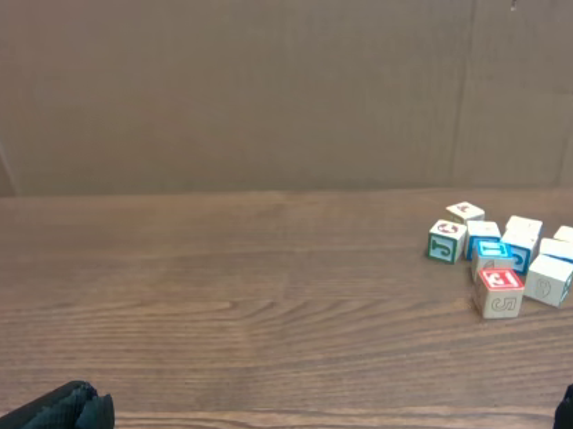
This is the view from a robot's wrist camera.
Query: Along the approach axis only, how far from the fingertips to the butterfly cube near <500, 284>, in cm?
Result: 23.7 cm
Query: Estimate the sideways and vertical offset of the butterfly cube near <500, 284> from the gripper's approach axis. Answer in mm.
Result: 145 mm to the right, 110 mm down
